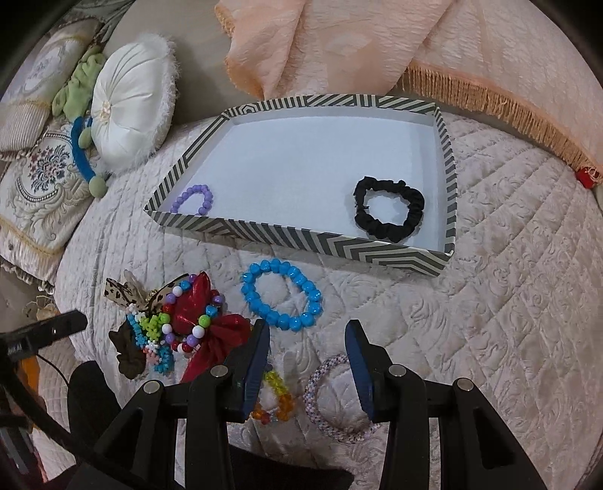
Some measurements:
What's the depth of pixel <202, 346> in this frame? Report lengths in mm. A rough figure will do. 151 mm
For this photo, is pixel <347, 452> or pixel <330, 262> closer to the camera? Pixel <347, 452>
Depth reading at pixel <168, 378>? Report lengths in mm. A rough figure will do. 168 mm
